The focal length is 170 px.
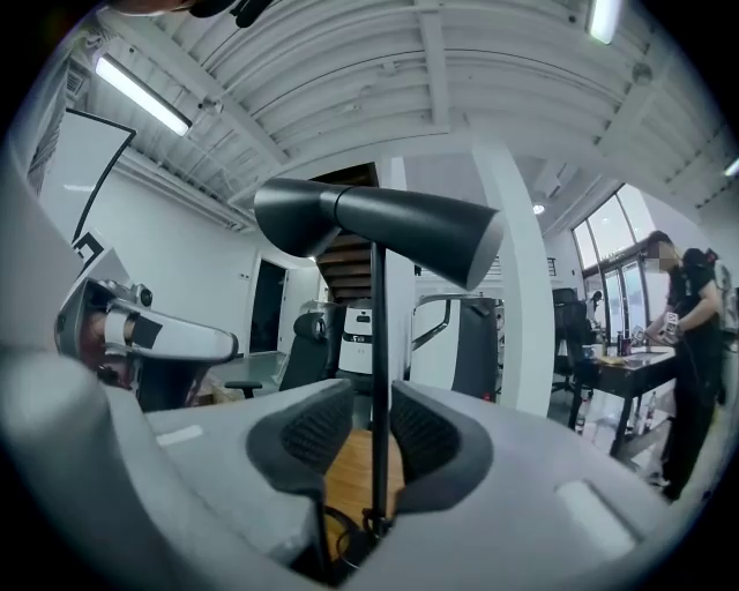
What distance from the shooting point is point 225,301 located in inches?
97.83

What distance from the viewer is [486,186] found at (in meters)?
1.044

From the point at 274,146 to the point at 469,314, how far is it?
249.3 centimetres

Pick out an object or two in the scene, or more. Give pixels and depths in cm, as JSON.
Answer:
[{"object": "stem", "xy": [378, 335], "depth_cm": 11.0}]

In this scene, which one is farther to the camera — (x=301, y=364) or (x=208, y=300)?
(x=208, y=300)

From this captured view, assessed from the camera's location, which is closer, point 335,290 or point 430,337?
point 430,337

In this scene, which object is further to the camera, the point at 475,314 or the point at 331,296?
the point at 331,296

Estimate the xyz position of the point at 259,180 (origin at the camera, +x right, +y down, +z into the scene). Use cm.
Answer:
(-129.1, -132.8, 161.6)

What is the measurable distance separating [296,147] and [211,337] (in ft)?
7.437

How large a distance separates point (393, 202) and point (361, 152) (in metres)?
1.797

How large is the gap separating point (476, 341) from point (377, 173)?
2.011 m

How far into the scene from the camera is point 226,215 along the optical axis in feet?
6.840

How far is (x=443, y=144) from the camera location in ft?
3.922

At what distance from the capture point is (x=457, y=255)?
7.5cm

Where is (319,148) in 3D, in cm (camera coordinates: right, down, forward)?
(-52.7, -151.6, 145.7)

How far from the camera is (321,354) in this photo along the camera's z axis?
2.779 ft

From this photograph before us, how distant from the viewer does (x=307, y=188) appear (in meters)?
0.167

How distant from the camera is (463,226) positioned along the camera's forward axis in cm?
7.0
